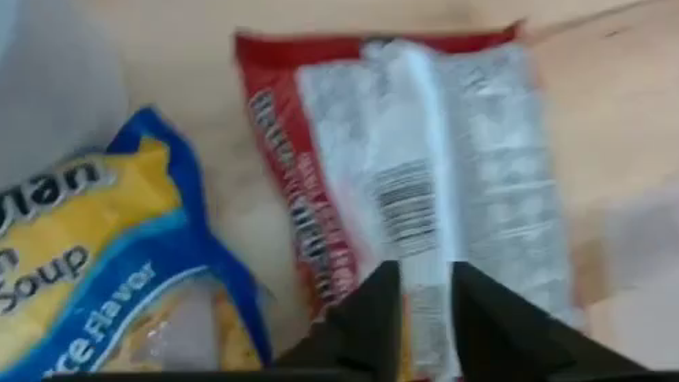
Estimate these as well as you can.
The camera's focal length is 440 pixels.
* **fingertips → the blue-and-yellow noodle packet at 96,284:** 95 mm
